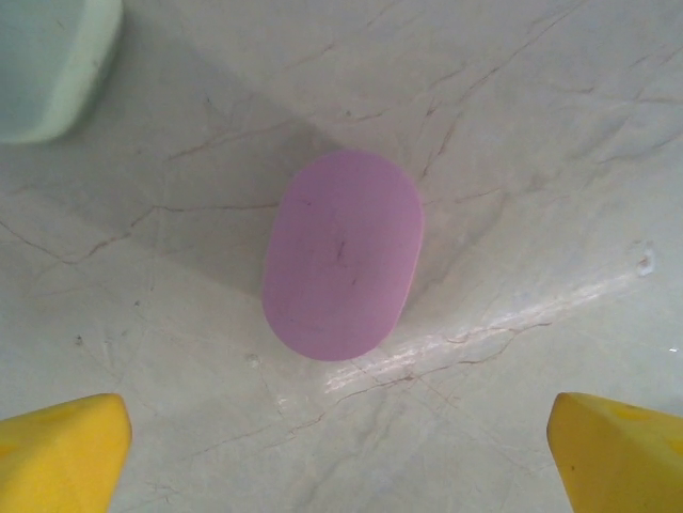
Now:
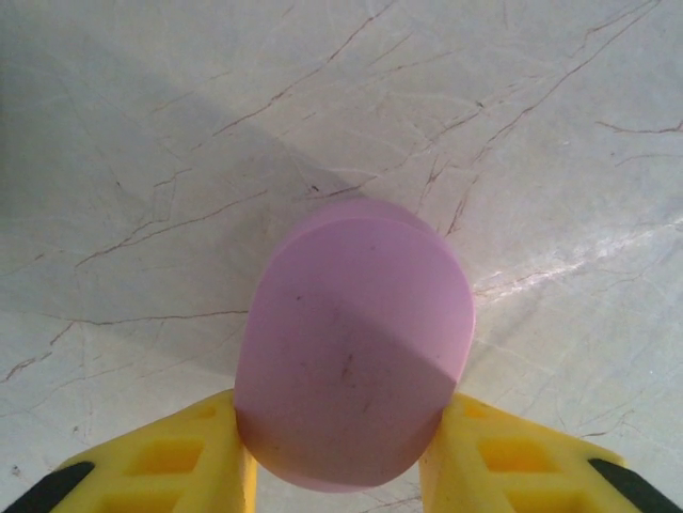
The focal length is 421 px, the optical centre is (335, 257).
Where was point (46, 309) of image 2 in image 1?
[134, 196]
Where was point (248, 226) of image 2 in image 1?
[298, 138]
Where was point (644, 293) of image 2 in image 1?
[574, 208]
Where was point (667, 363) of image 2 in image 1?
[592, 266]
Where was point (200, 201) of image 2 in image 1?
[265, 117]
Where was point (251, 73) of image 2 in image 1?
[313, 30]
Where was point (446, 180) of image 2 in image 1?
[439, 114]
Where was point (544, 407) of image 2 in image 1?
[506, 299]
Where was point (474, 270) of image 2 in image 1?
[456, 183]
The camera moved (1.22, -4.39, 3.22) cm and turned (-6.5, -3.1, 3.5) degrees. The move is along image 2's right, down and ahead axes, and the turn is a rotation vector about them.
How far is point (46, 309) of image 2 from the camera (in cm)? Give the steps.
Same point in image 1: (134, 196)
Lens distortion: small
With the camera's turn undone = (134, 196) rotated by (6.5, 3.1, -3.5) degrees = (153, 160)
Disparity in y = 160 - 309 = -149 px
Pixels from centre = 160 - 257 = -97 px
Depth = (focal length * move down - pixels from centre * move ahead) / disparity = (421 * (-4.39) - (-97) * 3.22) / (-149) = (-1848.19 - (-312.34)) / (-149) = -1535.85 / (-149) = 10.3 cm
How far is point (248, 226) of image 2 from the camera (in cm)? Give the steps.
Same point in image 1: (298, 138)
Lens distortion: small
With the camera's turn undone = (298, 138) rotated by (6.5, 3.1, -3.5) degrees = (311, 87)
Disparity in y = 87 - 226 = -139 px
Pixels from centre = 87 - 257 = -170 px
Depth = (focal length * move down - pixels from centre * move ahead) / disparity = (421 * (-4.39) - (-170) * 3.22) / (-139) = (-1848.19 - (-547.4)) / (-139) = -1300.79 / (-139) = 9.4 cm
